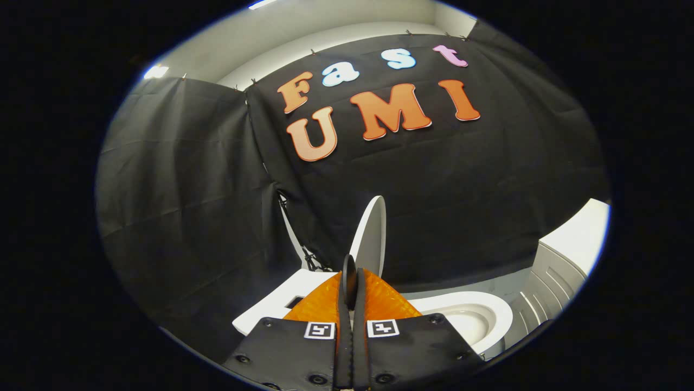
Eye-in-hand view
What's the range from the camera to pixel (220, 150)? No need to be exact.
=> approx. 32 inches
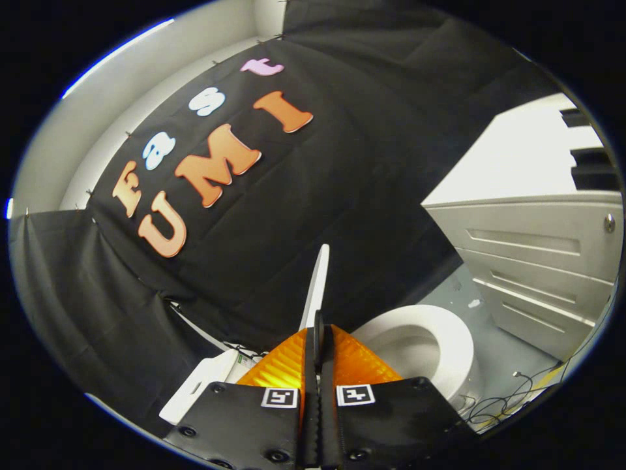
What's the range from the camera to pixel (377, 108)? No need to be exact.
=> approx. 33 inches
